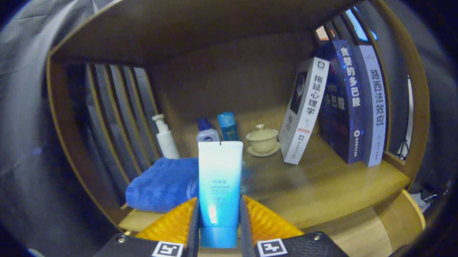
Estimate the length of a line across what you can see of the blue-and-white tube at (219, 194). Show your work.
Physical span: about 3.2 cm
Opposite edges: (198, 194), (240, 194)
Apparent span = 240 - 198 = 42 px
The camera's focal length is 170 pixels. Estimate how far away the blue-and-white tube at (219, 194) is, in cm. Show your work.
Depth = focal length * physical span / apparent span = 170 * 3.2 / 42 = 13.0 cm
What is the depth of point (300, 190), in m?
0.245
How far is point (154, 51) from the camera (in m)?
0.358
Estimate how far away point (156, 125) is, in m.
0.449
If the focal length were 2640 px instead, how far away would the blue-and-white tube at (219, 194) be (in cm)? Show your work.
Depth = focal length * physical span / apparent span = 2640 * 3.2 / 42 = 201.1 cm
